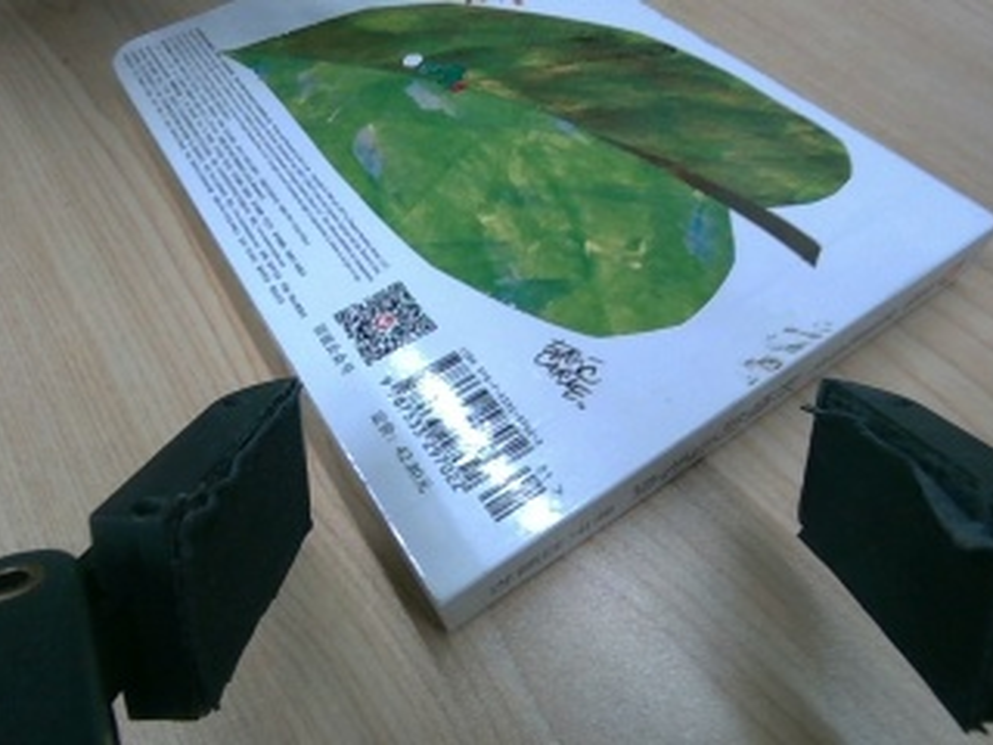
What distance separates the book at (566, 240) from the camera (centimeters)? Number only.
13.2
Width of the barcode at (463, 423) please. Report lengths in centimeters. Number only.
1.5
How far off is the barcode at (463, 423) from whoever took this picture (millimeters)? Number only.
112
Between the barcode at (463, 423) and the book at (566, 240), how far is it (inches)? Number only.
1.7
